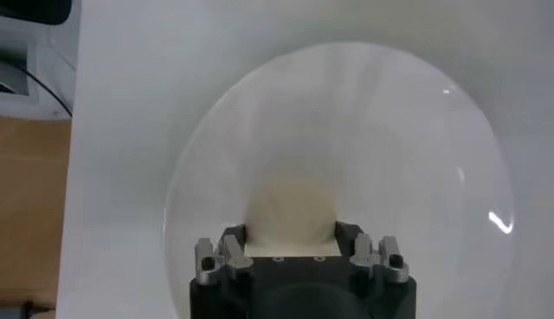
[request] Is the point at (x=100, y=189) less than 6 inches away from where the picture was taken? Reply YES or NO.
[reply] NO
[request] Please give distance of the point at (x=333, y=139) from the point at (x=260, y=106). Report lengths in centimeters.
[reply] 6.9 centimeters
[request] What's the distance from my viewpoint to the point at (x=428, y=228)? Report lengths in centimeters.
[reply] 26.9 centimeters
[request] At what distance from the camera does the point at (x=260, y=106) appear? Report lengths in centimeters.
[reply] 23.0 centimeters
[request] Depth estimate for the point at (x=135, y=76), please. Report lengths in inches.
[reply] 8.9 inches
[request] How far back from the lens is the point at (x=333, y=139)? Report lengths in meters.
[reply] 0.248 meters
